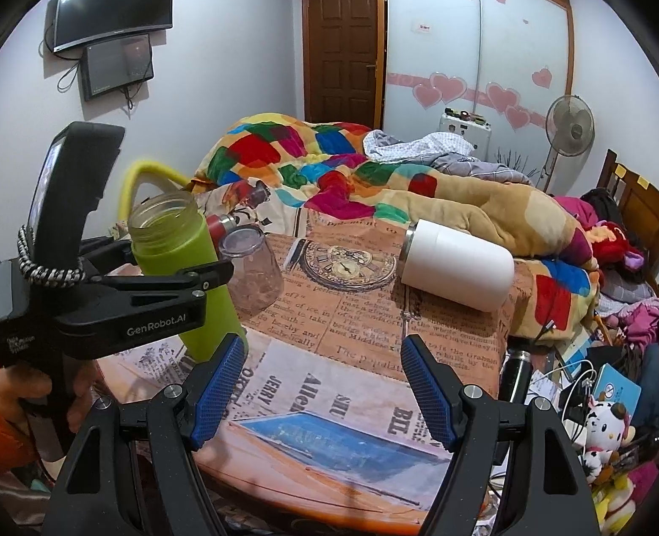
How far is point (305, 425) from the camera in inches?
8.39

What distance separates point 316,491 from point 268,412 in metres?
0.091

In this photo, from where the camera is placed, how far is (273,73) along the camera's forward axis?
1932 millimetres

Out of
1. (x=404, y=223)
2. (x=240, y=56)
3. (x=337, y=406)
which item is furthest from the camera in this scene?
(x=240, y=56)

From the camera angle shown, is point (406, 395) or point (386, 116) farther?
point (386, 116)

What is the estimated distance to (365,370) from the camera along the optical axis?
25.4 cm

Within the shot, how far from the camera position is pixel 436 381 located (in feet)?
0.271

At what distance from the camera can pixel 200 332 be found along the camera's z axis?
198mm

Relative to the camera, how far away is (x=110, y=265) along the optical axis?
5.65 inches

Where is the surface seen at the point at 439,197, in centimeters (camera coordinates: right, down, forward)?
(30.6, -19.4, 66.1)

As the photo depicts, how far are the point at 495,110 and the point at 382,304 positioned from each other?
204.5 centimetres

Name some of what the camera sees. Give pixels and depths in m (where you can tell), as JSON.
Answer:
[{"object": "clear glass", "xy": [252, 272]}, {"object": "white cup", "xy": [454, 268], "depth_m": 0.265}]

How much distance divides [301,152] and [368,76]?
6.544ft

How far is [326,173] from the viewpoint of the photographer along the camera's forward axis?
75.3cm

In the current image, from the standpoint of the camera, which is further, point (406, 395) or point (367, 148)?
point (367, 148)

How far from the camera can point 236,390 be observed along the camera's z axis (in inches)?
9.31

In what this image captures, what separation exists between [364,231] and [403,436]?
0.405 metres

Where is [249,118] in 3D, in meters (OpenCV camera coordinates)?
(-0.327, -0.628, 0.932)
